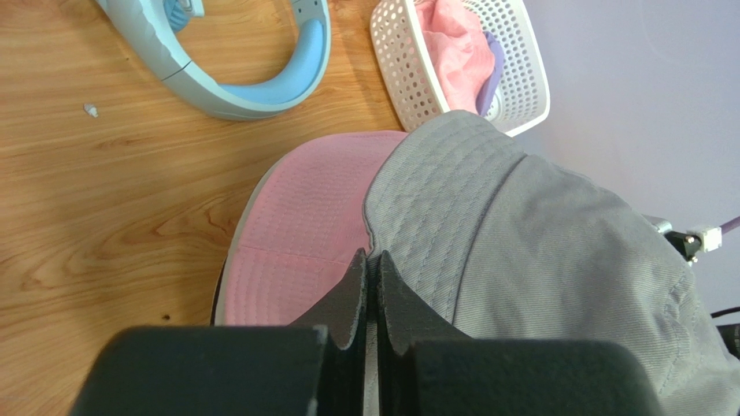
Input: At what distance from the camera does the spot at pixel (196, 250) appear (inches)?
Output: 11.5 inches
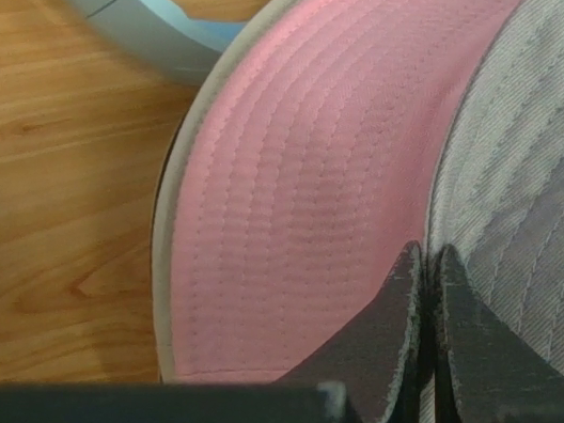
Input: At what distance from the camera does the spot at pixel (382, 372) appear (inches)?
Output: 3.3 inches
